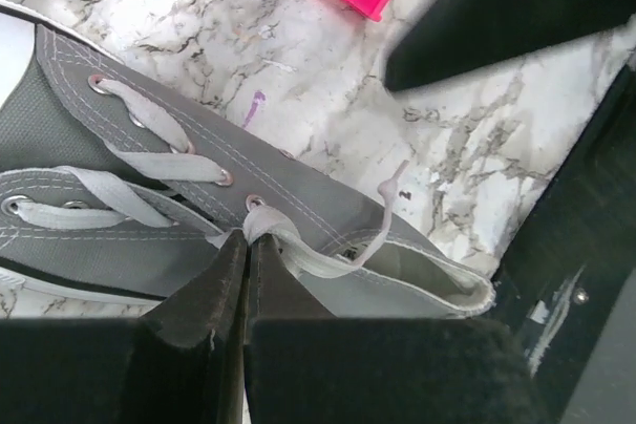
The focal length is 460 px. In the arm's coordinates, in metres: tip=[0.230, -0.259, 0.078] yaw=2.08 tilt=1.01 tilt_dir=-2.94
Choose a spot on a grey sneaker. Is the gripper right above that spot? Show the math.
Grey sneaker: at (39, 166)
Going straight down, the gripper lands at: (193, 233)
Error right in the image ≈ -0.063 m
Error up in the image ≈ 0.023 m
Image right, in the arm's axes = (cos(yaw), sin(yaw)) = (cos(2.08), sin(2.08)) = (-0.487, 0.873)
Image up, in the arm's axes = (-sin(yaw), cos(yaw)) = (-0.873, -0.487)
Move = error right × image right + error up × image up = -0.063 × (-0.487, 0.873) + 0.023 × (-0.873, -0.487) = (0.011, -0.066) m
Target = tip + move = (0.230, -0.259) + (0.011, -0.066) = (0.241, -0.325) m
Distance to move = √(0.011² + (-0.066)²) = 0.067 m
Lined up (within 0.02 m)? 0.067 ≥ 0.02, so no
